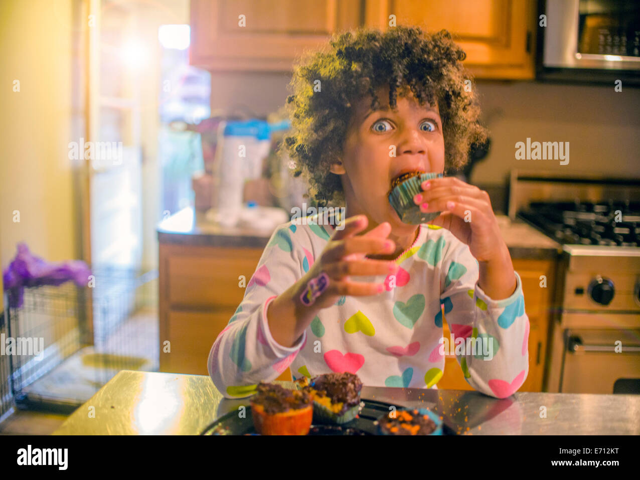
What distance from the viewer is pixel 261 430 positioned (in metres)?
0.55

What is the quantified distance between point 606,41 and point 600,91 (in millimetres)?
383

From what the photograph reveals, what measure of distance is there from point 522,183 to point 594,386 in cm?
84

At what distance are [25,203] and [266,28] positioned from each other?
4.00 ft

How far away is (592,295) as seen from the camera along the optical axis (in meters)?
1.47

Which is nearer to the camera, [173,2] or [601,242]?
[601,242]

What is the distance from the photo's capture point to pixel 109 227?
2.82 meters

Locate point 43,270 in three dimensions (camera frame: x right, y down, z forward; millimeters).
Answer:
(-1097, 121, 2029)

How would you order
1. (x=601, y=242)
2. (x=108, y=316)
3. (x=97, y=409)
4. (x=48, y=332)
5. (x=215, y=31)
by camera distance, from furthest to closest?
1. (x=108, y=316)
2. (x=48, y=332)
3. (x=215, y=31)
4. (x=601, y=242)
5. (x=97, y=409)

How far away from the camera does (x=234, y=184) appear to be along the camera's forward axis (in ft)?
5.84

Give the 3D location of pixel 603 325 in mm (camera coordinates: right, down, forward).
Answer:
(825, 248, 1494)

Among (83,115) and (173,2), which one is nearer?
(83,115)

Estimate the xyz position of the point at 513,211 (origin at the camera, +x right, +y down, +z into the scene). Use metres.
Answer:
(0.77, -0.11, 2.03)

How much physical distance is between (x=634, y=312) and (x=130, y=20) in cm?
283

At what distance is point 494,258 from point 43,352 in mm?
2203

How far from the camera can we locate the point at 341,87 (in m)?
0.80

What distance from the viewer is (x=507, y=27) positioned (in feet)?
5.79

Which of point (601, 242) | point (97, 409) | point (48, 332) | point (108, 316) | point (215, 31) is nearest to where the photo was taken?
point (97, 409)

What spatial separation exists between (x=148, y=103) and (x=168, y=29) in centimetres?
45

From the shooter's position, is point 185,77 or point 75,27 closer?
point 75,27

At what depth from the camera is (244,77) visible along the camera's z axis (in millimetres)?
2095

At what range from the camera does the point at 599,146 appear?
2079mm

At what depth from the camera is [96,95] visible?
8.10 feet
